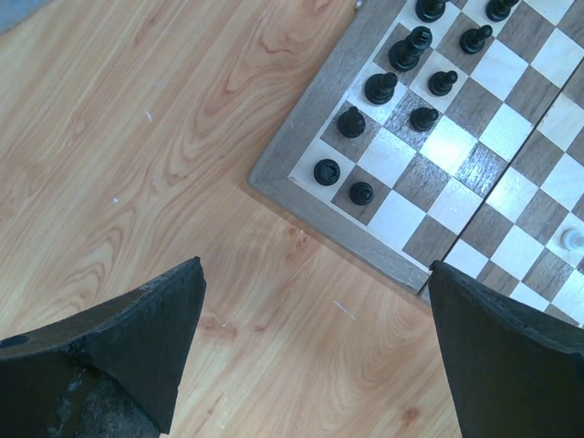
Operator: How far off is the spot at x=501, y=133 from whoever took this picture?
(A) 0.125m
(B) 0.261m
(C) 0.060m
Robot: B
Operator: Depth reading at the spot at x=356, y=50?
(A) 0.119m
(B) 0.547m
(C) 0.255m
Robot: C
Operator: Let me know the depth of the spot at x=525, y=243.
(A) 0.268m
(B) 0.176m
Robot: A
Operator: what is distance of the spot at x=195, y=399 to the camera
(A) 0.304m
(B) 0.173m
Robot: A
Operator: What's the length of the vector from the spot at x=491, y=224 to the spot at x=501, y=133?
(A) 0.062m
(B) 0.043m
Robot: A
